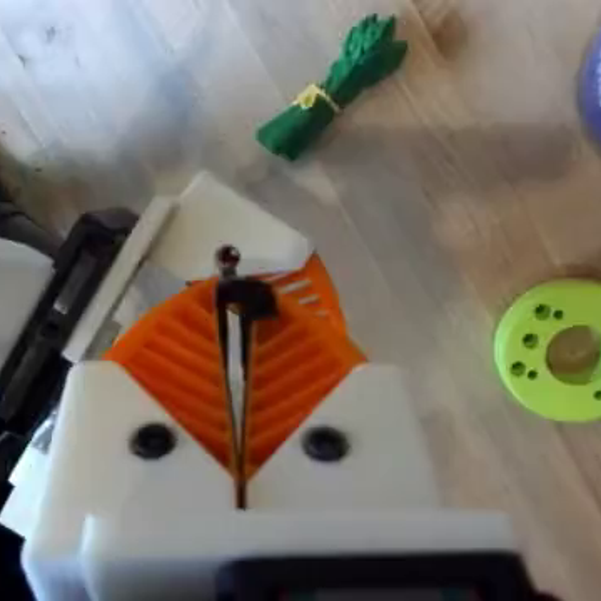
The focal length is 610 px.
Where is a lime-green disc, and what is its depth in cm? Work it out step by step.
Pixel: (573, 348)
Endpoints: (576, 279), (576, 421)
Span in the image = 421 - 279 = 142 px
True span ≈ 8.8 cm
Depth = focal length · true span / span in the image = 610 · 8.8 / 142 = 37.8 cm
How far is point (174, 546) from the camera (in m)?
0.097
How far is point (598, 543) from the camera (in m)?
0.407
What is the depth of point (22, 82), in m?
0.418
